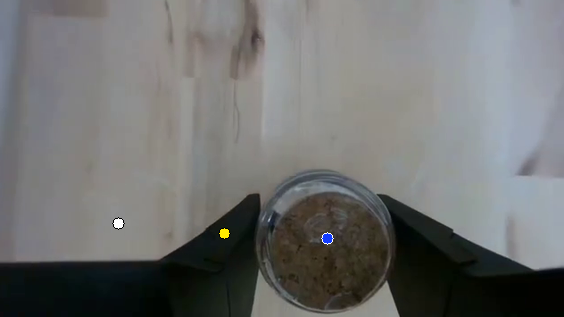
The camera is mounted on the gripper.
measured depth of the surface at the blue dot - 0.079 meters
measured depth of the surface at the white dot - 0.159 meters
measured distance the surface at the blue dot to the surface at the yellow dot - 0.028 meters
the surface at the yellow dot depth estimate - 0.074 meters
